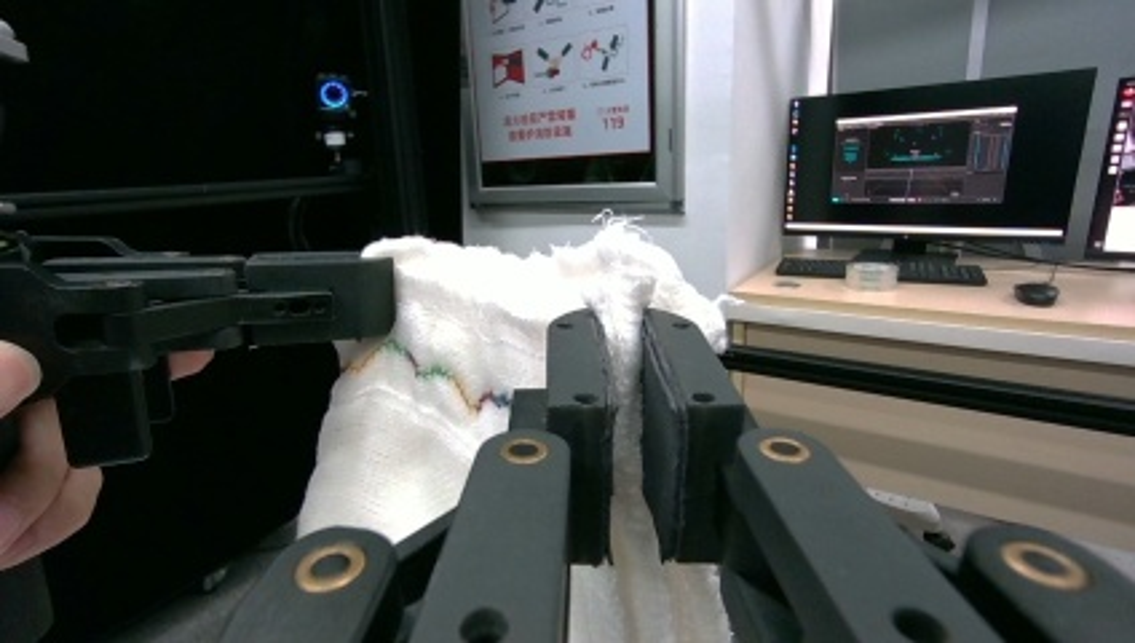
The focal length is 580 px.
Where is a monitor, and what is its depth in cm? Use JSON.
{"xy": [927, 164], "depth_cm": 137.4}
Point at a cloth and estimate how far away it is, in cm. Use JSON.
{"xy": [432, 379], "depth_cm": 16.8}
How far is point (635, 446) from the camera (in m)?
0.103
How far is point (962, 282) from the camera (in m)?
1.234
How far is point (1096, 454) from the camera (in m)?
1.020
